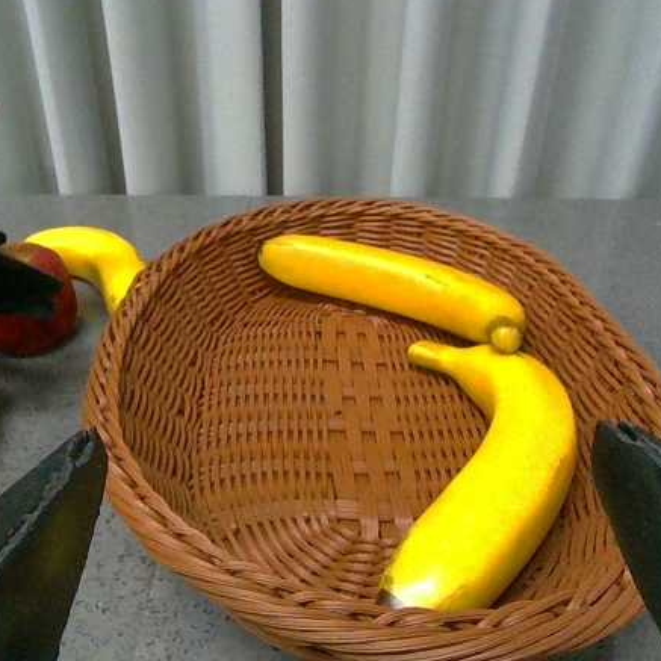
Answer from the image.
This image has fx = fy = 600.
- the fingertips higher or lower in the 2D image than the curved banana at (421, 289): lower
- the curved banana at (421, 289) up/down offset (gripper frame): down 10.9 cm
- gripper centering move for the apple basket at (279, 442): left 1.0 cm, down 14.5 cm
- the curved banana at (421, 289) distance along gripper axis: 25.3 cm
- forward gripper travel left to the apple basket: 15.5 cm
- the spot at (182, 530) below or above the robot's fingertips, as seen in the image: below
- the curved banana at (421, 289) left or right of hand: right
